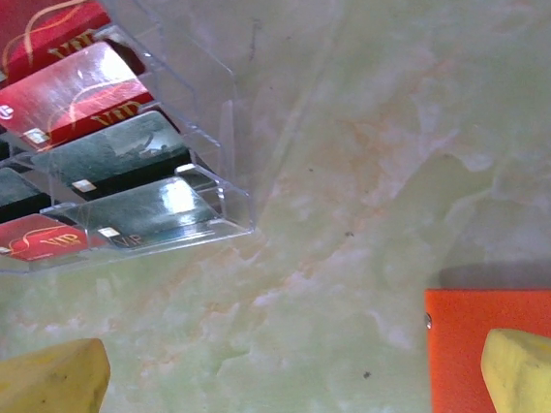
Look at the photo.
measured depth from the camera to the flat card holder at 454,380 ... 16.0 centimeters.
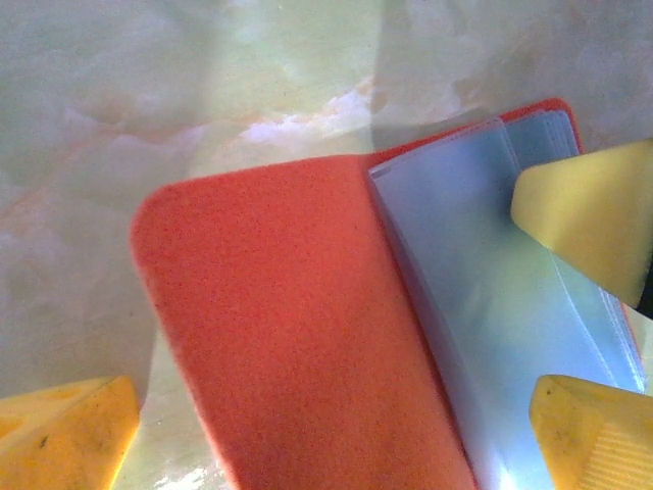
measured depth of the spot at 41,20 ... 8.9 centimeters.
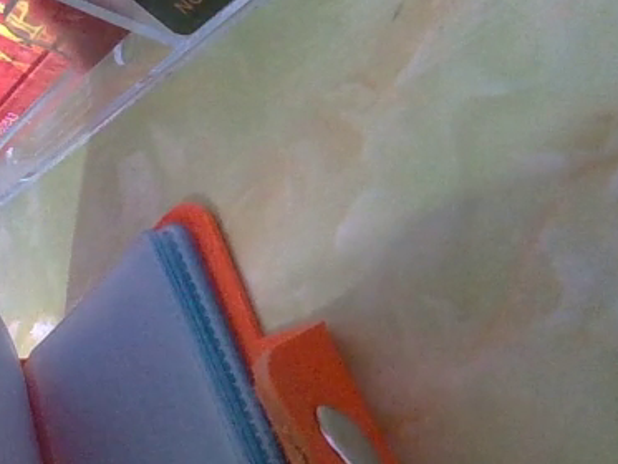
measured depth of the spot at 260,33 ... 10.5 centimeters.
